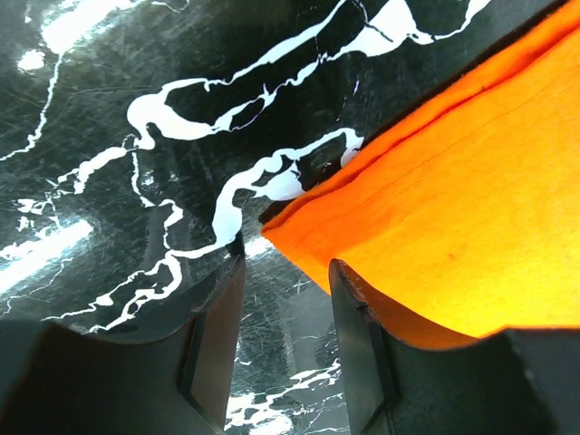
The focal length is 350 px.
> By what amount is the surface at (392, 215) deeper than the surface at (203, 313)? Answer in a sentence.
The gap is 6.0 cm.
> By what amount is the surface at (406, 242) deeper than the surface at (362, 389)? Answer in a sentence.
The gap is 6.6 cm.
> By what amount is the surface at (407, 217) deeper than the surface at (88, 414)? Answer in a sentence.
The gap is 10.5 cm.
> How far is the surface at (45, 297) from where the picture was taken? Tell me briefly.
About 15.3 cm from the camera.
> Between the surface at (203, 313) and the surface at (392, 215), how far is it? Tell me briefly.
approx 9.2 cm
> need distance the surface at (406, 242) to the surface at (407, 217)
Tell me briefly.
Straight line: 1.5 cm.
